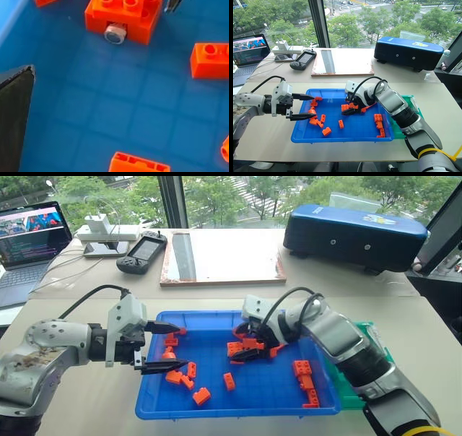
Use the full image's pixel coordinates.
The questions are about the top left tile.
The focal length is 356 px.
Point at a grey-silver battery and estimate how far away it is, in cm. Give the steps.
Location: (115, 33)
Edges: (105, 28), (124, 38)
Size in pixels = sqrt((124 - 105)^2 + (38 - 28)^2) = 21 px
Physical size ≈ 1.4 cm
Distance from the camera = focal length * physical size / size in pixels = 356 * 1.4 / 21 = 23.7 cm
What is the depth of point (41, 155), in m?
0.194
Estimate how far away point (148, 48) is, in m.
0.234
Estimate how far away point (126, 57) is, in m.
0.230
